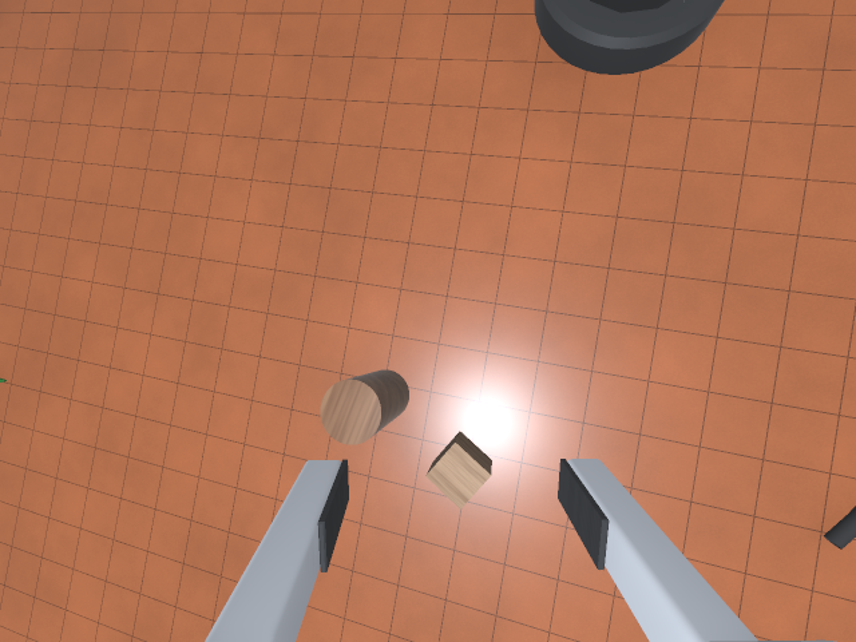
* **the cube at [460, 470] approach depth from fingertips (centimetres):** 4.3
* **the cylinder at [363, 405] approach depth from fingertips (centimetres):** 3.1
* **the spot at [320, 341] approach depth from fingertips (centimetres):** 9.3
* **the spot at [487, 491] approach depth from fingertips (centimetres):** 5.8
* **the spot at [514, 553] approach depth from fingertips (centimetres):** 4.9
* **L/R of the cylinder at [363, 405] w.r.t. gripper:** left
